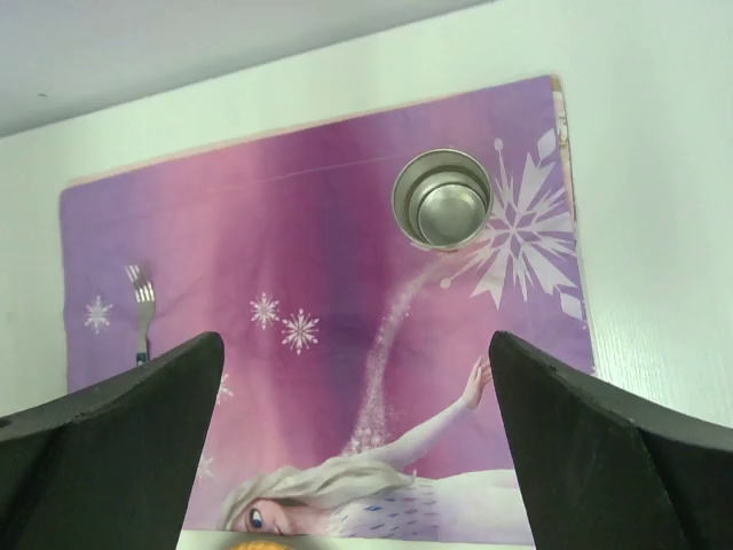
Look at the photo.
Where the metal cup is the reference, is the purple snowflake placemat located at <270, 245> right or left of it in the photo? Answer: left
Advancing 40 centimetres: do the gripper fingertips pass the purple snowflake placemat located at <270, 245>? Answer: yes
